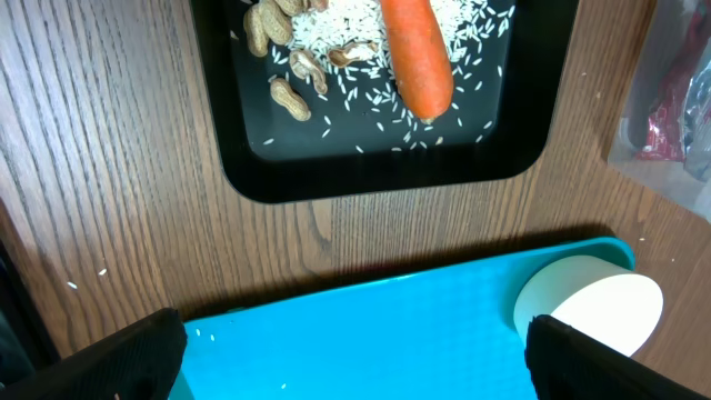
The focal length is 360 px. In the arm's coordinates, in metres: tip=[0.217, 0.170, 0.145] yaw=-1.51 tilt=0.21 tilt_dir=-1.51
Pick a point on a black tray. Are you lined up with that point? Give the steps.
Black tray: pixel (314, 167)
Going straight down, the gripper lands at: (305, 151)
Error right in the image ~ 0.004 m
Error up in the image ~ -0.009 m
Image right, in the arm's axes = (cos(yaw), sin(yaw)) = (cos(-1.51), sin(-1.51)) = (0.061, -0.998)
Image up, in the arm's axes = (-sin(yaw), cos(yaw)) = (0.998, 0.061)
Move = error right * image right + error up * image up = 0.004 * (0.061, -0.998) + (-0.009) * (0.998, 0.061) = (-0.009, -0.005) m
New position = tip + move = (0.217, 0.170) + (-0.009, -0.005) = (0.208, 0.165) m
Distance to move = sqrt((-0.009)**2 + (-0.005)**2) = 0.010 m
Lined up (within 0.02 m)? 0.010 < 0.02, so yes
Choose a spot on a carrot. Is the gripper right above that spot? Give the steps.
Carrot: pixel (418, 49)
Going straight down, the gripper lands at: (305, 151)
Error right in the image ~ 0.059 m
Error up in the image ~ 0.062 m
Image right, in the arm's axes = (cos(yaw), sin(yaw)) = (cos(-1.51), sin(-1.51)) = (0.061, -0.998)
Image up, in the arm's axes = (-sin(yaw), cos(yaw)) = (0.998, 0.061)
Move = error right * image right + error up * image up = 0.059 * (0.061, -0.998) + 0.062 * (0.998, 0.061) = (0.065, -0.055) m
New position = tip + move = (0.217, 0.170) + (0.065, -0.055) = (0.282, 0.115) m
Distance to move = sqrt(0.065**2 + (-0.055)**2) = 0.085 m
Lined up (within 0.02 m)? 0.085 >= 0.02, so no
